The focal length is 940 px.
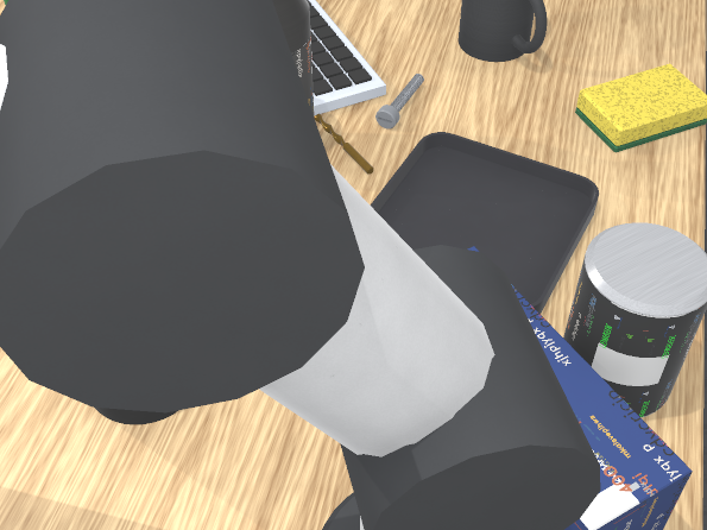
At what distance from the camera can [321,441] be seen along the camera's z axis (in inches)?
23.25

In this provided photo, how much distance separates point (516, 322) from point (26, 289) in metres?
0.21

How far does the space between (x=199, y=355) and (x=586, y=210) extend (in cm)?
53.5

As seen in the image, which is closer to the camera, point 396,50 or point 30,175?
point 30,175

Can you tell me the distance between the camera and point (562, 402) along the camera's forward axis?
1.180 ft

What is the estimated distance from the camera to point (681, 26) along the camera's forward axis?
911 millimetres

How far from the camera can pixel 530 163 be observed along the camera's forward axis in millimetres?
752

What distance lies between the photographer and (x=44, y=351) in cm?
23.2

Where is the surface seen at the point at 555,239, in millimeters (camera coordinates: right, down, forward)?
(152, -19, 709)

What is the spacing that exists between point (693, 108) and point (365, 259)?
1.927 ft

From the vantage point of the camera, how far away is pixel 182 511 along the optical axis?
55.7 cm

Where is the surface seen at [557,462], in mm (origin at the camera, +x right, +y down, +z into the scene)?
(74, 71, 339)

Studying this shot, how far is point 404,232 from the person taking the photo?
0.71 m

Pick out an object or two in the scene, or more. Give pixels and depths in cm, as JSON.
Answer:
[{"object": "bolt", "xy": [393, 109], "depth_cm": 79.5}, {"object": "tray", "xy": [491, 208], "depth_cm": 73.3}, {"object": "sponge", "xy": [643, 107], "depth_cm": 78.4}]

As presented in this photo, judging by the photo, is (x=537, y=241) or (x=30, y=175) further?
(x=537, y=241)

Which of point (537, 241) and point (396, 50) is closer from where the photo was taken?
point (537, 241)

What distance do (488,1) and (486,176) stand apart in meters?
0.18

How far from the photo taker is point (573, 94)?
2.750ft
